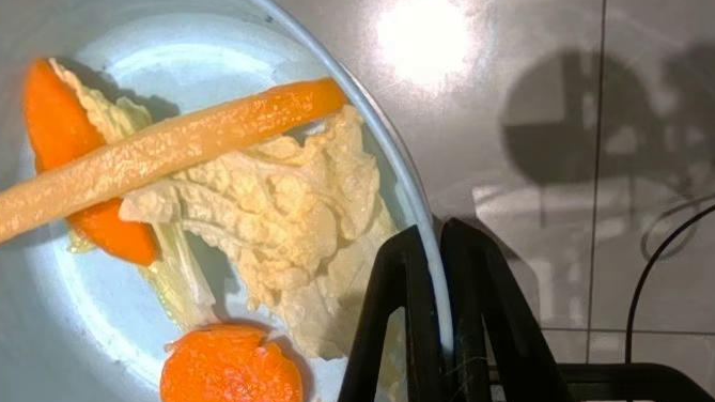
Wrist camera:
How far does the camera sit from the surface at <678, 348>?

788 millimeters

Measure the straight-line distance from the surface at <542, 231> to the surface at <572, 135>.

115 millimeters

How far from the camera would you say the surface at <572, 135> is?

773 millimeters

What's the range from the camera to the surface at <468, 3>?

774 millimeters

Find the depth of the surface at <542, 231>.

799 millimeters

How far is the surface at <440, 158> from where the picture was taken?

810 millimeters

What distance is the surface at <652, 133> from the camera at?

754 millimeters

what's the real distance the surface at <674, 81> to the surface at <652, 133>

57 millimeters

